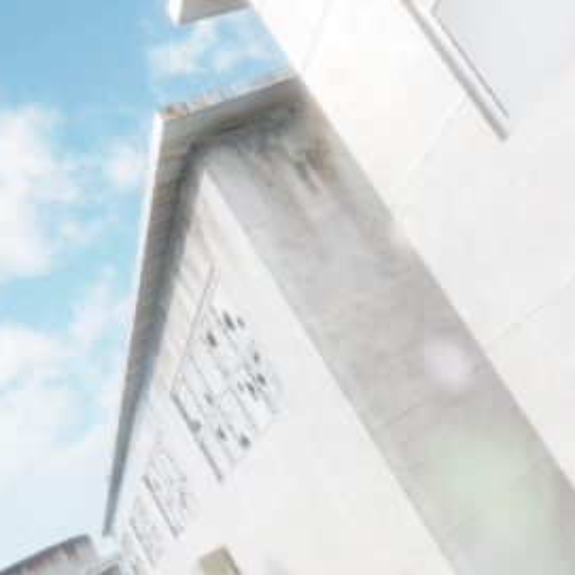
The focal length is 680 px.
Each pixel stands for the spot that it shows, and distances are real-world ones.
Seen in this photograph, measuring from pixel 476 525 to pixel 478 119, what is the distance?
15.7 feet

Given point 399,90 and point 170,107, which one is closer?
point 399,90

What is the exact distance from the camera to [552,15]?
6.89 m

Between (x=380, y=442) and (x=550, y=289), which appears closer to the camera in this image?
(x=550, y=289)

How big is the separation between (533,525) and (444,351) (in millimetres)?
2233

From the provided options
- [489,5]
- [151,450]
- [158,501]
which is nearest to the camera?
[489,5]

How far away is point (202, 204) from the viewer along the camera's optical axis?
8864mm

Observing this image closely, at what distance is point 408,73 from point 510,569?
536 cm

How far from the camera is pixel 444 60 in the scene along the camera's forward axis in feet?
14.2

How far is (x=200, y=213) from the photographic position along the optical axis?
29.6 feet

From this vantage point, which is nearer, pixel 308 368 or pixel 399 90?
pixel 399 90

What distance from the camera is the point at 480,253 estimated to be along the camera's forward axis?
184 inches

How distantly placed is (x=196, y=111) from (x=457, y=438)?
4.72 metres

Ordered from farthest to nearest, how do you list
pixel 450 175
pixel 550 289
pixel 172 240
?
pixel 172 240
pixel 450 175
pixel 550 289

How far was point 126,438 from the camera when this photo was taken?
2020 cm

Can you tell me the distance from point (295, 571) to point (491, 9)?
30.8 ft

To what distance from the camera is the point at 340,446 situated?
812cm

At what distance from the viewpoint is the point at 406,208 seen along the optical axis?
5.25 meters

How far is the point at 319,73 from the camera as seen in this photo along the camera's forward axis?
5588mm

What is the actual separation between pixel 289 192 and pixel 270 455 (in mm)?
4180

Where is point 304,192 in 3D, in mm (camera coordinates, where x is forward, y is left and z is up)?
(8558, -262, 1188)

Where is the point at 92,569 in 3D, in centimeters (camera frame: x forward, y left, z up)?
(5027, 1282, -1937)

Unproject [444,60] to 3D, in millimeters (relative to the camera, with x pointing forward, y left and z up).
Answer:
(4319, -1034, 1485)
